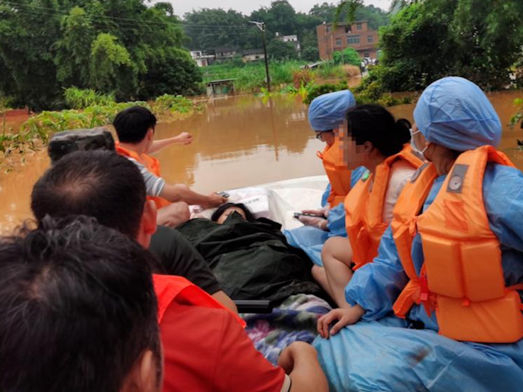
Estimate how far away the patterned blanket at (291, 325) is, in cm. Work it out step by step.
Endpoints: (255, 347), (327, 302)
Real size ≈ 34.1 cm
Size in the image = √((327 − 255)² + (347 − 302)²) = 85 px
Focal length ≈ 490 px
Depth = focal length × real size ÷ size in the image = 490 × 34.1 ÷ 85 = 196.6 cm
